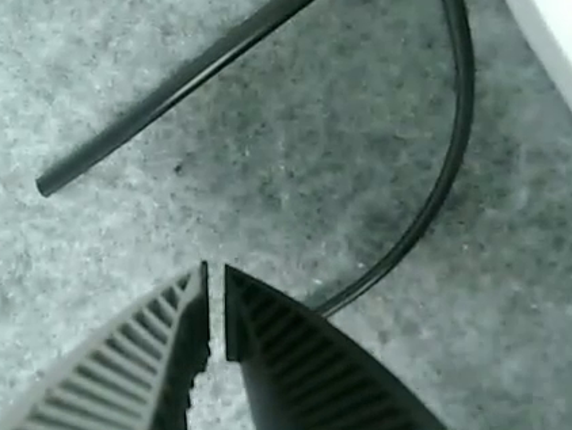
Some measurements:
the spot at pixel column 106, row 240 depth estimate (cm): 15.6
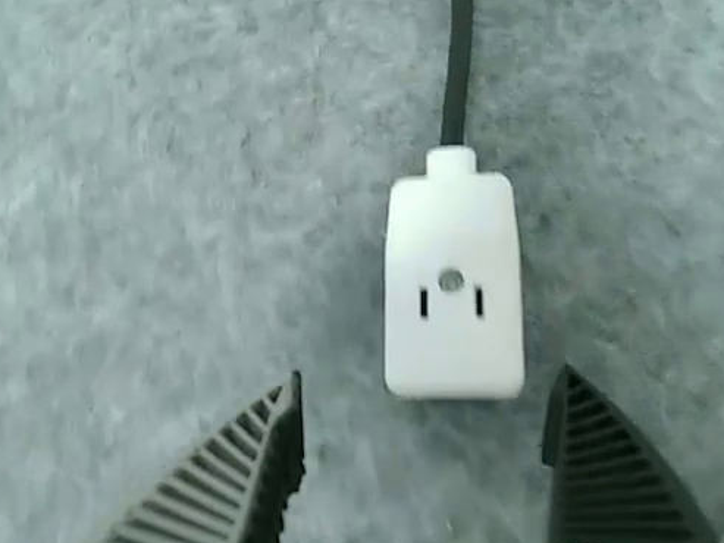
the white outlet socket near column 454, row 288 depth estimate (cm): 14.3
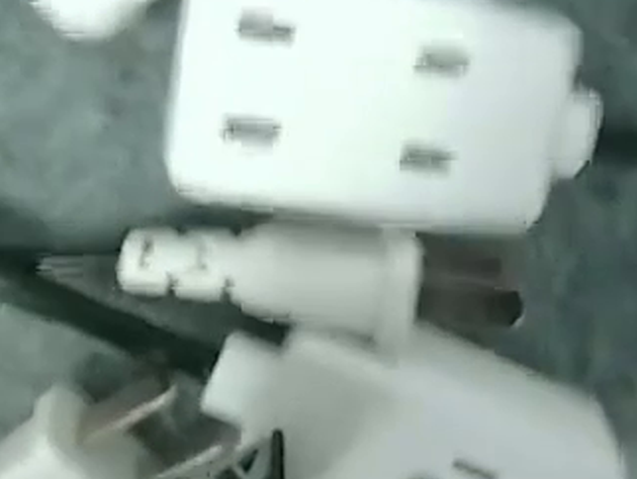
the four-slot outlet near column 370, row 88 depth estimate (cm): 9.9
